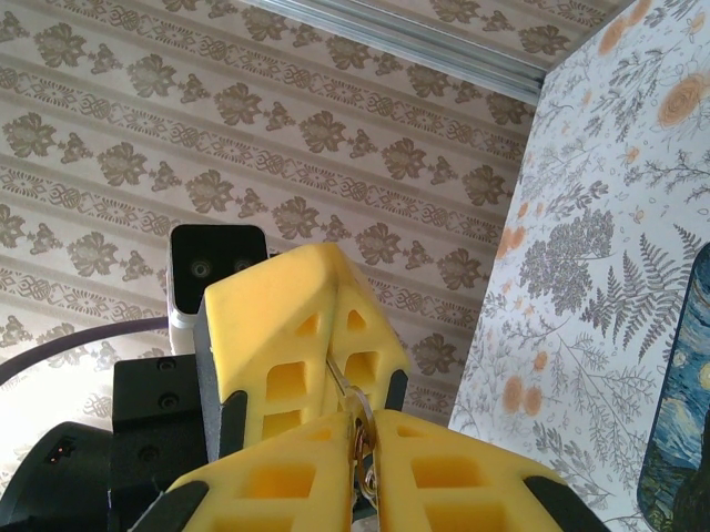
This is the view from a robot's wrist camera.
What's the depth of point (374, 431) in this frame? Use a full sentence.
From the viewpoint of this photo, point (374, 431) is 82 mm away.
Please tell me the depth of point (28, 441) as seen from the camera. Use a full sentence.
Along the camera's viewing axis, point (28, 441) is 629 mm out.
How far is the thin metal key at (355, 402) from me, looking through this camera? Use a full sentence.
The thin metal key at (355, 402) has a depth from the camera of 90 mm.
